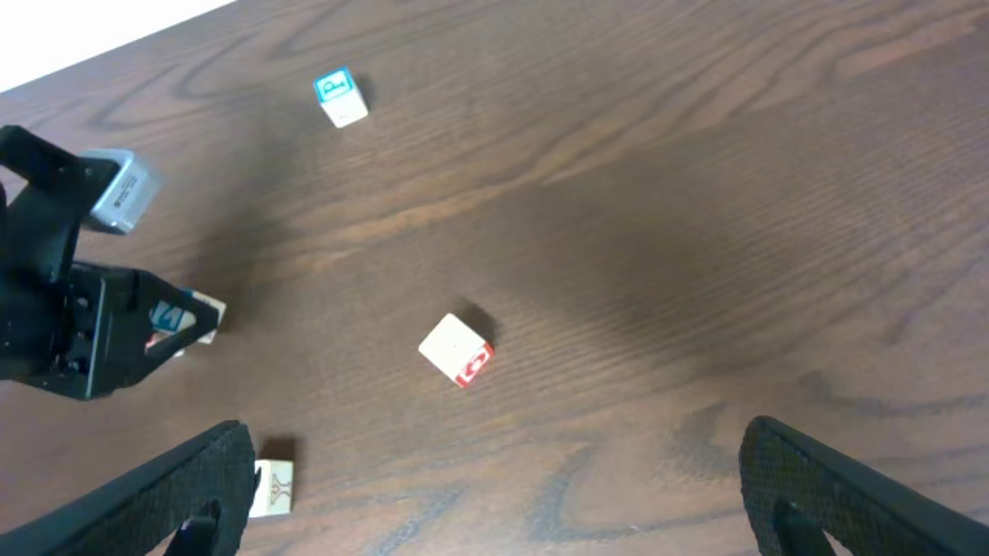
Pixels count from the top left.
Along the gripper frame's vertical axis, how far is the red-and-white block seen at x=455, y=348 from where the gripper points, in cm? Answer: Down 9.3 cm.
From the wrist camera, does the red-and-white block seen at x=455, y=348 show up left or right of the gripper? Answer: Left.
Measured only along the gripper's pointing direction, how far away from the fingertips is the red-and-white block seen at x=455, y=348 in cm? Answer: 18.3 cm.
